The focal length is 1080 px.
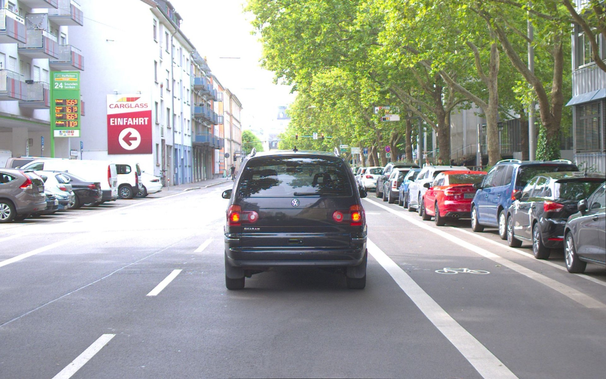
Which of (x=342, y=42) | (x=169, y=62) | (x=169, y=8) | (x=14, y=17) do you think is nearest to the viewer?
(x=14, y=17)

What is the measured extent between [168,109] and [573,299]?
65.4m

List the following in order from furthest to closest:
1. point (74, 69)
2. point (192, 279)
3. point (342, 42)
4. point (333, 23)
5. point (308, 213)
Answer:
point (74, 69) > point (342, 42) > point (333, 23) > point (192, 279) > point (308, 213)

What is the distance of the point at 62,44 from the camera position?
59095 mm

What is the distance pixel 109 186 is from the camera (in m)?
41.9

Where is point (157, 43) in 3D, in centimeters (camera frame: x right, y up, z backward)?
(-969, 954, -7327)

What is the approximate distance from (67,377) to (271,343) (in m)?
2.15

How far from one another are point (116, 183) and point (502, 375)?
36.4m

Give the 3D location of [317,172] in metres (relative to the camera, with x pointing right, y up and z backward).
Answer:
(0.19, 0.14, -12.39)

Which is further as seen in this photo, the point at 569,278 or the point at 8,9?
the point at 8,9

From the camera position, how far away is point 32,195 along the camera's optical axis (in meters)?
32.0

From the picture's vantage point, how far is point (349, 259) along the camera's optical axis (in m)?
12.2

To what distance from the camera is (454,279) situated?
14839 millimetres

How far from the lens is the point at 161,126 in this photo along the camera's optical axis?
73302mm

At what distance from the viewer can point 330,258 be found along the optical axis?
12244 mm

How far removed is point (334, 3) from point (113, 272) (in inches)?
1277

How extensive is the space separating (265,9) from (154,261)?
106 ft

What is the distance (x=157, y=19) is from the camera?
240 ft

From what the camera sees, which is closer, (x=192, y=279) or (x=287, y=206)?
(x=287, y=206)

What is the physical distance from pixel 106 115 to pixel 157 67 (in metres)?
4.75

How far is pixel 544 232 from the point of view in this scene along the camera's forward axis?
18.0m

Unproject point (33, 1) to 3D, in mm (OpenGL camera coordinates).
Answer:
(-14527, 9928, -58791)

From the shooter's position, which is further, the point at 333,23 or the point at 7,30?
the point at 7,30
